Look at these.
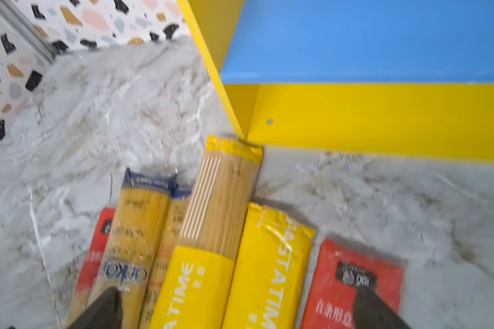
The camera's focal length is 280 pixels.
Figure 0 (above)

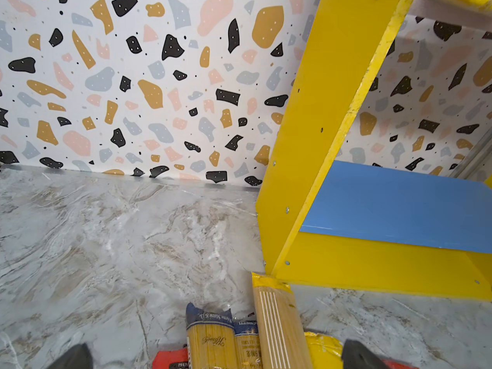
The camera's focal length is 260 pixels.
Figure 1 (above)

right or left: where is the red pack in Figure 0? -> right
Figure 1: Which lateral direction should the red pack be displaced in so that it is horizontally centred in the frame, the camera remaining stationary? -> right
